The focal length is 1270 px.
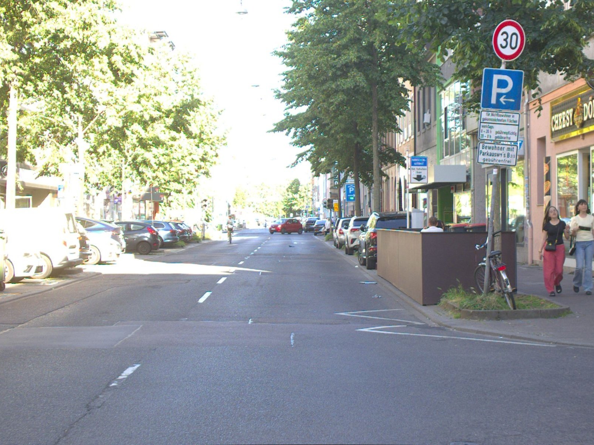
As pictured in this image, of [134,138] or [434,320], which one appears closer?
[434,320]

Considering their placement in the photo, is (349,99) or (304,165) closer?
(349,99)

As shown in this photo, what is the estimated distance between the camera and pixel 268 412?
10.2m

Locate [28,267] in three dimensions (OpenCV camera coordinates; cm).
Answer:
(-627, 104, 2970)

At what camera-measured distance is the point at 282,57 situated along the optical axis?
48.3 m

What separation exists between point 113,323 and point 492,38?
7.35 metres

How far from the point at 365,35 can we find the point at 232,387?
3469cm

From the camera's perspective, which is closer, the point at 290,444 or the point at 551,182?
the point at 290,444

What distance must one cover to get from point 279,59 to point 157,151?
232 inches

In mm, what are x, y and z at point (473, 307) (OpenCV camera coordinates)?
(2632, 1265, 18912)

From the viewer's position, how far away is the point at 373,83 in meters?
44.6

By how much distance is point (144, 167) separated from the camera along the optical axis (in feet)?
197

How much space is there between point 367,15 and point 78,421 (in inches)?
1414

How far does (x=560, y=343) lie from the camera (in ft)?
52.5

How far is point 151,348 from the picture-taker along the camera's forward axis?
1534cm

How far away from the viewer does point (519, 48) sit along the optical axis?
18518 millimetres

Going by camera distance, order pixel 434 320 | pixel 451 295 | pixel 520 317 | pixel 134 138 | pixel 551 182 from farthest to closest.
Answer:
1. pixel 134 138
2. pixel 551 182
3. pixel 451 295
4. pixel 434 320
5. pixel 520 317

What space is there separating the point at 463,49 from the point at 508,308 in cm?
511

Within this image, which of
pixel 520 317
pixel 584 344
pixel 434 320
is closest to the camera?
pixel 584 344

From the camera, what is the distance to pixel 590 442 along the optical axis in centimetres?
886

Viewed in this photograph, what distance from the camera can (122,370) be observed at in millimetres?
13129

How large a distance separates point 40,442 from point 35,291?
20.8m

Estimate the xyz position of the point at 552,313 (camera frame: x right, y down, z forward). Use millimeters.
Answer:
(3902, 1389, 19392)
